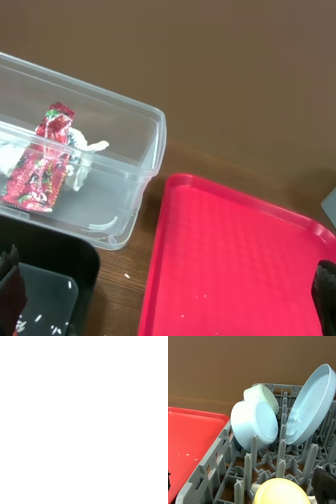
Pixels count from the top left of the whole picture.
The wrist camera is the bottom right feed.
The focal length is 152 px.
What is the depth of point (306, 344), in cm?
48.7
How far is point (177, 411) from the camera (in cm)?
56.6
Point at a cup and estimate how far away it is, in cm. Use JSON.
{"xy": [283, 492], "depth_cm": 16.0}
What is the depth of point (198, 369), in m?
0.630
